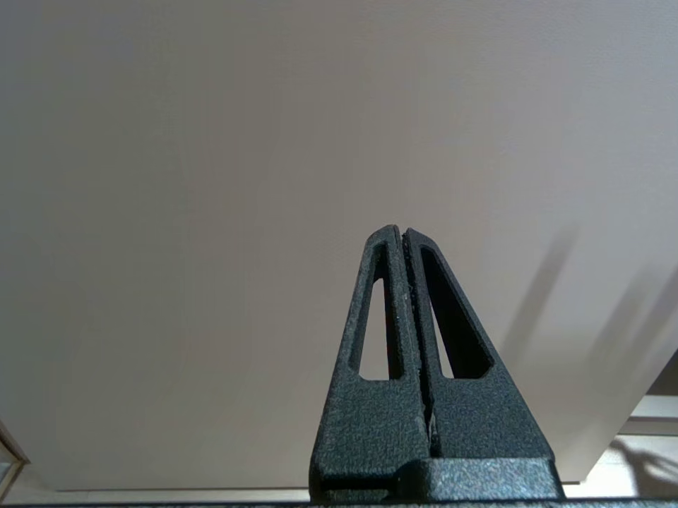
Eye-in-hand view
Q: Of the surface at (191,381) and the surface at (188,139), which is a longer way from the camera?
A: surface at (191,381)
Q: Would the surface at (67,27) be farther from the viewpoint than the surface at (125,314)? (Y/N)
A: N
Q: What is the depth value of the surface at (323,51)? [inches] A rough figure will do.
A: 15
Q: Estimate the camera's range to the surface at (283,55). [inches] A rough figure will do.
A: 15
Q: The surface at (196,49) — depth? [inches] A rough figure will do.
A: 15
